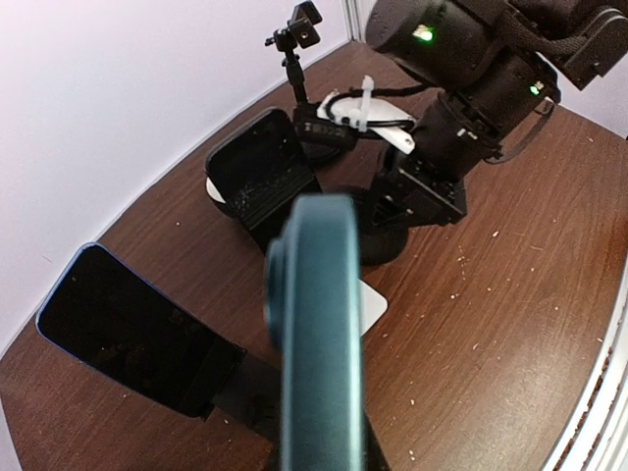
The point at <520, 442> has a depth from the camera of 9.5in.
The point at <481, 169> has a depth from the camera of 16.9in.
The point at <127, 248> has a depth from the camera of 18.8in.
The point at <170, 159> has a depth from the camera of 22.6in.
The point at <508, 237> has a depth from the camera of 14.3in.
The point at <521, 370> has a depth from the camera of 11.0in.
